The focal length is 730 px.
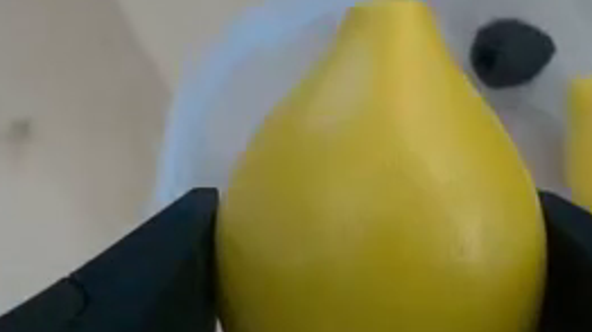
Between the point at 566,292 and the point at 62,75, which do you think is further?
the point at 62,75

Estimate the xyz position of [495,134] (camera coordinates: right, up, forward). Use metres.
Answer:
(0.026, 0.004, 0.093)

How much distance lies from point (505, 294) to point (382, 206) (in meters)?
0.017

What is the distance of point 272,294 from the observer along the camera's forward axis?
8.8 centimetres

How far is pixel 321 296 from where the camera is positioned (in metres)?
0.085

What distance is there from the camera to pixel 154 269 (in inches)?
3.15

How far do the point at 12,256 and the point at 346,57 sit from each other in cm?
18.3

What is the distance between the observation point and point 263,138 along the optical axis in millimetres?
96

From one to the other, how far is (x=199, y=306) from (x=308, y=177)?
2.0 cm

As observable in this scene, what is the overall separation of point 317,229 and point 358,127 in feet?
0.043

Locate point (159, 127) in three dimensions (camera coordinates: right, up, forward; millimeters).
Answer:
(-47, 14, 253)

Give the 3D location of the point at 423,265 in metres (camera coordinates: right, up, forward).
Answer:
(0.014, -0.011, 0.082)

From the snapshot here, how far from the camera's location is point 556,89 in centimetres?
25.6

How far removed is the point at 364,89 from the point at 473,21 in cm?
18.6

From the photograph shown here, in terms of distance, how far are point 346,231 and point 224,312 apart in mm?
18

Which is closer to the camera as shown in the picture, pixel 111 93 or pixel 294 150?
pixel 294 150

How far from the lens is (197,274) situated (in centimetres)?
7.9

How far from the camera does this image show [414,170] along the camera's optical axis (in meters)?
0.084

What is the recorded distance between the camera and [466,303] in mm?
83

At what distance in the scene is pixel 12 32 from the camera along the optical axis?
0.265 meters

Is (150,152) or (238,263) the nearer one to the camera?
(238,263)
